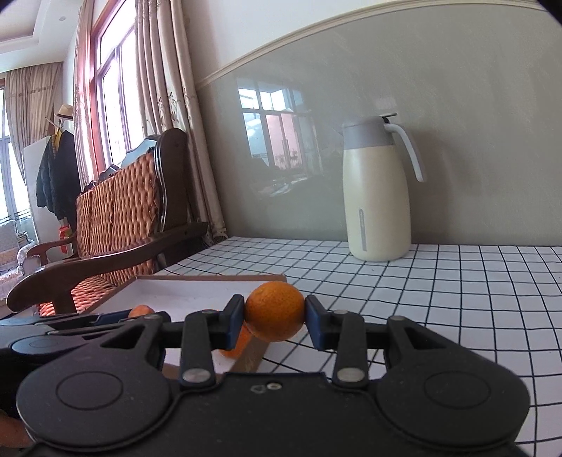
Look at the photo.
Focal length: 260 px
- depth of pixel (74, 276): 493 millimetres
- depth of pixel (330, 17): 469 millimetres
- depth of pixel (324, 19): 476 millimetres
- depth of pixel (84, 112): 1513 millimetres
